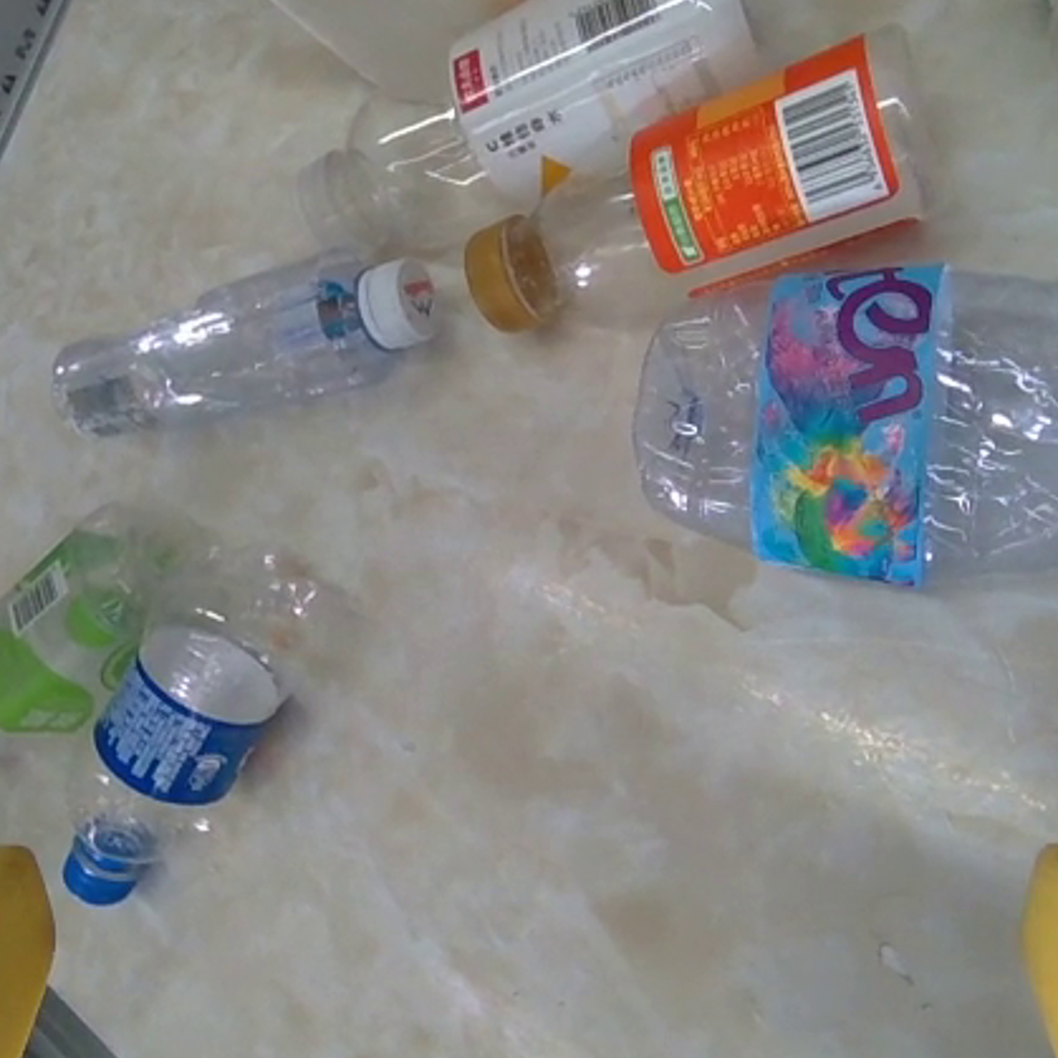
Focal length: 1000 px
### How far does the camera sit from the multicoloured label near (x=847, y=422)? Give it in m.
0.274

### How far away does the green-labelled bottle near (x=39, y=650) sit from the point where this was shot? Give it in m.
0.398

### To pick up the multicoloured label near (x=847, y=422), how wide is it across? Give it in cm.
4.7

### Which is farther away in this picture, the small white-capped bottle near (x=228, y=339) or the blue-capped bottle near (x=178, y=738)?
small white-capped bottle

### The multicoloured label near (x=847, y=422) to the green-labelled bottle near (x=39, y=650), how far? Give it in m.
0.321

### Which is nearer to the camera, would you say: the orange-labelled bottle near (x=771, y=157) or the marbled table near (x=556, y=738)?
orange-labelled bottle

